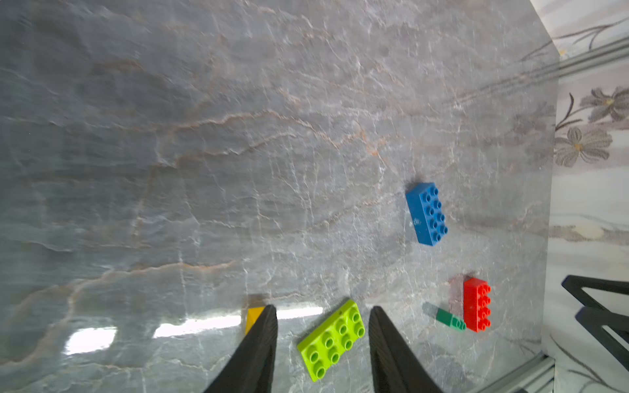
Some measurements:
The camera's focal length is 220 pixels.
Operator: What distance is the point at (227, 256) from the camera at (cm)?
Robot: 16.1 cm
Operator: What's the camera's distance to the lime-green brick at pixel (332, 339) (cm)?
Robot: 19.2 cm
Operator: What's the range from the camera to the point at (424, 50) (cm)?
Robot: 28.0 cm
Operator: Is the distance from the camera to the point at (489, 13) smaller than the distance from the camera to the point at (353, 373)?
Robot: no
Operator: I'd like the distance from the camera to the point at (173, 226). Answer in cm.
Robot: 14.3 cm
